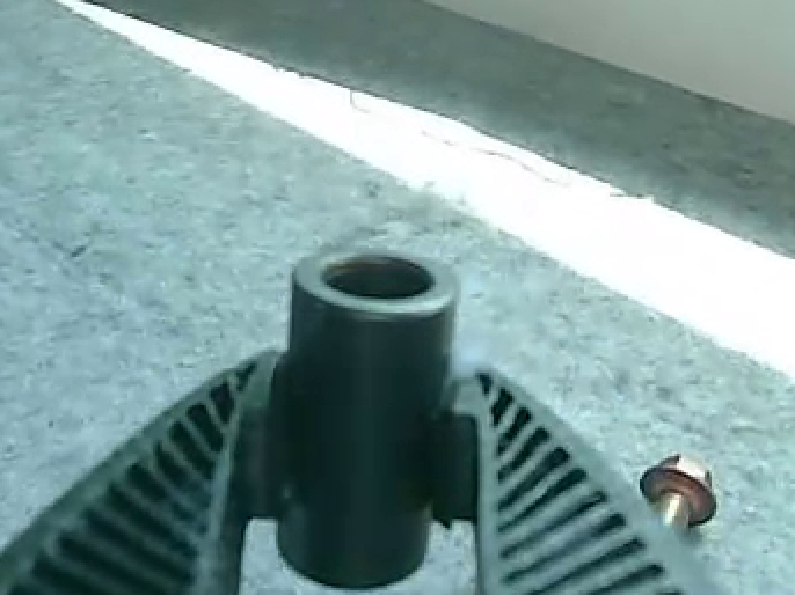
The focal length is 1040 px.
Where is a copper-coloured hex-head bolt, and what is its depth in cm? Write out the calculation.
Location: (677, 485)
Edges: (662, 462), (705, 522)
Apparent size = sqrt((705 - 662)**2 + (522 - 462)**2) = 74 px
Actual size ~ 1.9 cm
Depth = focal length * actual size / apparent size = 1040 * 1.9 / 74 = 26.7 cm
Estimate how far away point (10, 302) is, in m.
0.36
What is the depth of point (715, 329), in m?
0.36
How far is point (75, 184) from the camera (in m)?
0.43
